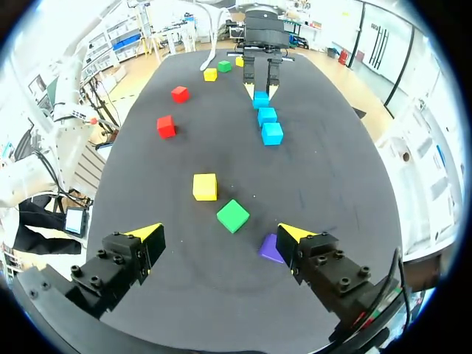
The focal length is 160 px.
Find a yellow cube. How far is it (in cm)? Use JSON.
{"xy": [203, 182], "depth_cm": 21.0}
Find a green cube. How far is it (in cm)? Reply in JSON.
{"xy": [233, 215], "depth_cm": 18.7}
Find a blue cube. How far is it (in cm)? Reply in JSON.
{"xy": [273, 133], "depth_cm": 25.1}
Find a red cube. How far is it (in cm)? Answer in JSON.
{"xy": [166, 127], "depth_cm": 27.2}
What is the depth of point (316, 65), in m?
2.226
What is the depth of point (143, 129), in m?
0.313
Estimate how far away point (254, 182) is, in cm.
24.1
